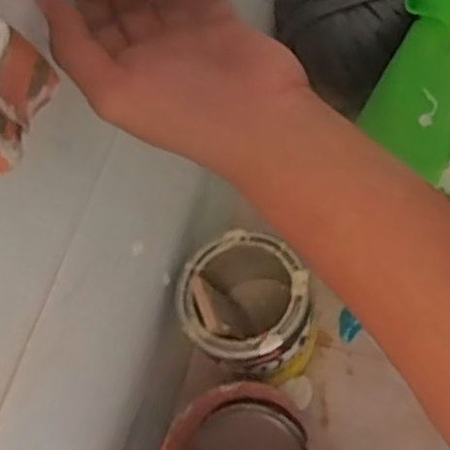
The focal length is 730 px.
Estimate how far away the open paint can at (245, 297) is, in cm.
62.6
